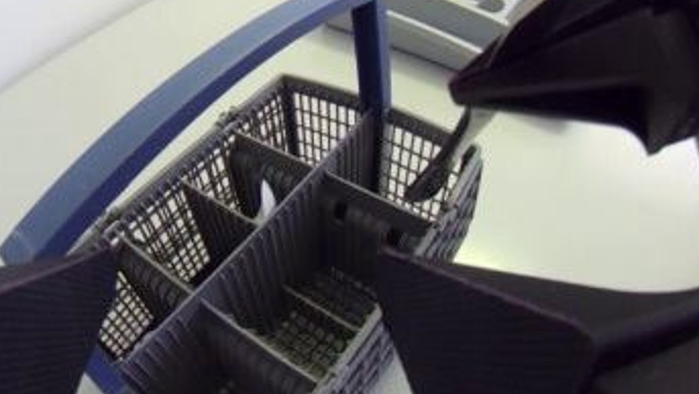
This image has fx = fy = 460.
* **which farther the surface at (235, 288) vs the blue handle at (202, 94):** The surface at (235, 288).
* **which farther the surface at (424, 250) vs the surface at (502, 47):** The surface at (424, 250).
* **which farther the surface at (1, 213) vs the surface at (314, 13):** The surface at (1, 213).
